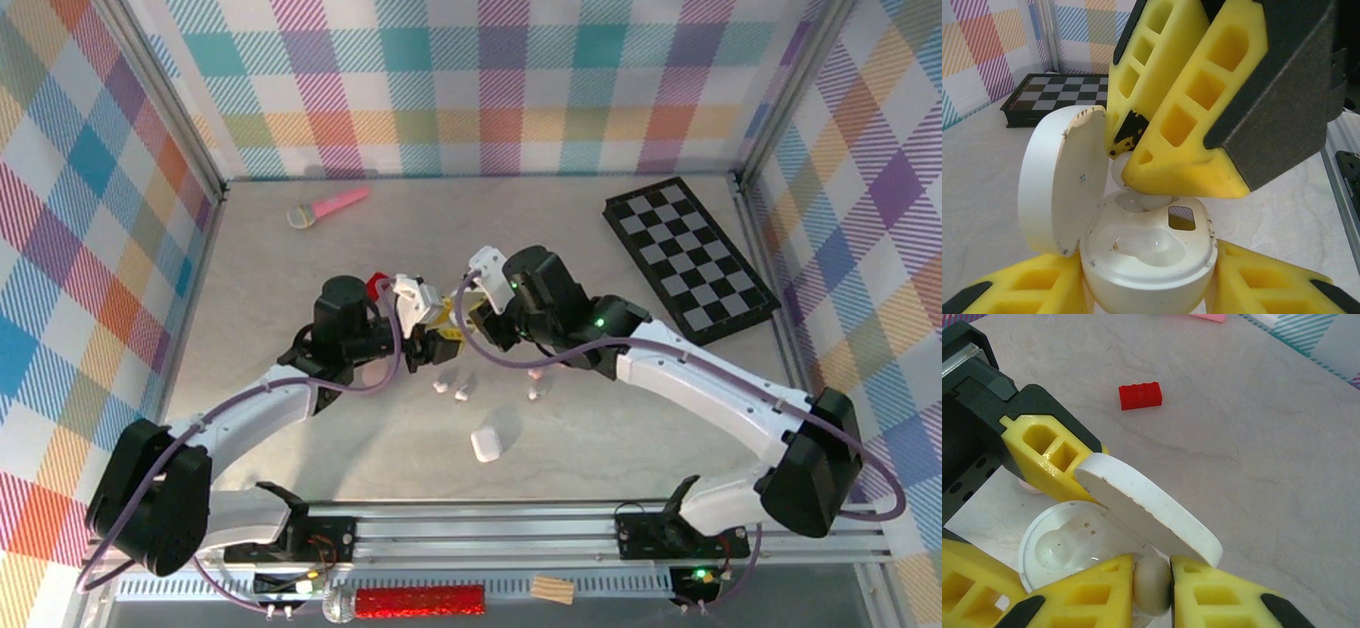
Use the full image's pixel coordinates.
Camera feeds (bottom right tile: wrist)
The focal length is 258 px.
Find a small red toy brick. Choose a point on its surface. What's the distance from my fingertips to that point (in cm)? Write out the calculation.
Where the fingertips would meet: at (1152, 568), depth ≈ 9.3 cm
Small red toy brick: at (1140, 396), depth ≈ 38.8 cm
Forward = object depth - fingertip depth = 38.8 - 9.3 = 29.5 cm
Right of the fingertips ≈ -1.3 cm
Down from the fingertips ≈ -15.0 cm
Straight-line distance = √(forward² + right² + down²) = √(29.5² + (-1.3)² + (-15.0)²) = 33.1 cm
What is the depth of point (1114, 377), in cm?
42.9
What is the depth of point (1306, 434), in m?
0.392
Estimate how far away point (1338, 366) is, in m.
0.459
